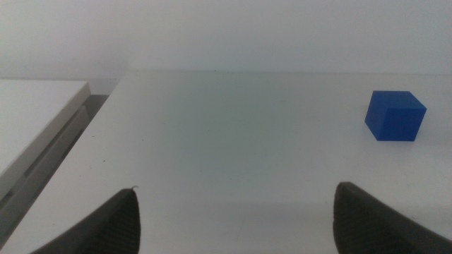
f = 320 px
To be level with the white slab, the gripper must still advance 32.9 centimeters.
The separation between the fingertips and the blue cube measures 35.7 centimeters.
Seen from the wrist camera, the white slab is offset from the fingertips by 27.3 centimeters to the left.
